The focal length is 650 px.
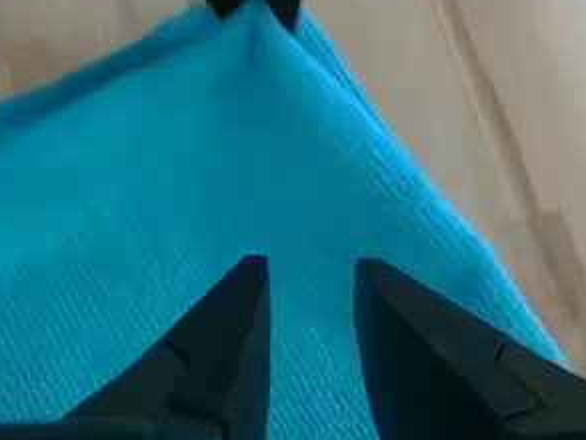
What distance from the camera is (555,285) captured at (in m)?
0.186

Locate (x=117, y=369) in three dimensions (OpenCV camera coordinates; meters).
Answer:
(-0.043, 0.036, 0.157)

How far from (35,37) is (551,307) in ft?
0.547

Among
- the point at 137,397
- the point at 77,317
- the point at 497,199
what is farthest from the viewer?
the point at 497,199

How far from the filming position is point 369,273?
101mm

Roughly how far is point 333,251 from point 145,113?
6.1 cm

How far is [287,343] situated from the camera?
0.164m

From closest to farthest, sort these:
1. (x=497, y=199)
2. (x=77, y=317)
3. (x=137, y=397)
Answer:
(x=137, y=397), (x=77, y=317), (x=497, y=199)

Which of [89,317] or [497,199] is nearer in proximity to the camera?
[89,317]

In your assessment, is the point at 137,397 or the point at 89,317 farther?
the point at 89,317

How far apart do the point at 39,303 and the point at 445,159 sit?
0.118 meters

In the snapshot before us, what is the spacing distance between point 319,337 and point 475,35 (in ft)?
0.357

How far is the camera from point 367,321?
100 millimetres

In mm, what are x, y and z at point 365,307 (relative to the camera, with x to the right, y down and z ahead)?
(11, 13, 100)

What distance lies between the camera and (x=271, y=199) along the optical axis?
0.170 metres

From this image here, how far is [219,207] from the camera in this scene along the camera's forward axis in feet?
0.555

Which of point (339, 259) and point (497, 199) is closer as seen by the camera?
point (339, 259)

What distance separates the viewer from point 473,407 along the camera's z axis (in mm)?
65

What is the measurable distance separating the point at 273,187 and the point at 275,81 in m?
0.028

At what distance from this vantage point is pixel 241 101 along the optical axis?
17.0 centimetres

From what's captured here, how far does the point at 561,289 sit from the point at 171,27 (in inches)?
5.17

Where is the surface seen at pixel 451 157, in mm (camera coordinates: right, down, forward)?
(46, -19, 192)

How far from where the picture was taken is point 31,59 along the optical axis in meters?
0.184
